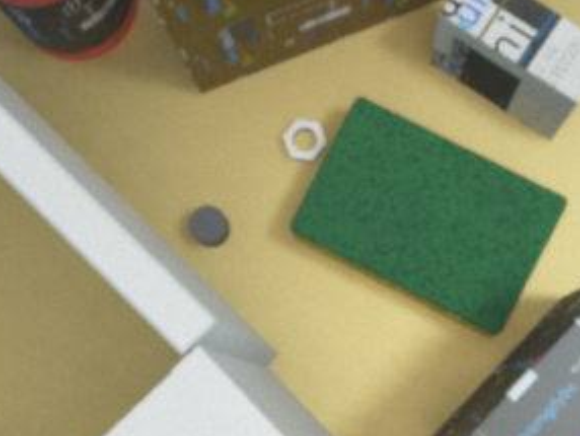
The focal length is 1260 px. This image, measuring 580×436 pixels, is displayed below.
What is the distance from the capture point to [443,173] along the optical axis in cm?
61.3

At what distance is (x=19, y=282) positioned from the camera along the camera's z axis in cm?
65.6

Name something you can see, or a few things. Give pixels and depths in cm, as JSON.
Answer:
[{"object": "box", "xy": [516, 51], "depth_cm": 57.1}, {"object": "cylinder", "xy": [209, 226], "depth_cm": 63.4}, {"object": "sponge", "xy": [426, 218], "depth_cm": 61.0}]

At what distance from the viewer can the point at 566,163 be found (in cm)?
64.9

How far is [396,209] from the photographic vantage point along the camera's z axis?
2.006ft

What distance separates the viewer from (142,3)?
674 mm

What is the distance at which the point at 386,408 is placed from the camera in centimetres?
63.6

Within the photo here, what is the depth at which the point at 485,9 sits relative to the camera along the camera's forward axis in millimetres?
575

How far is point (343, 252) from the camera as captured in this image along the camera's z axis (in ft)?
2.001
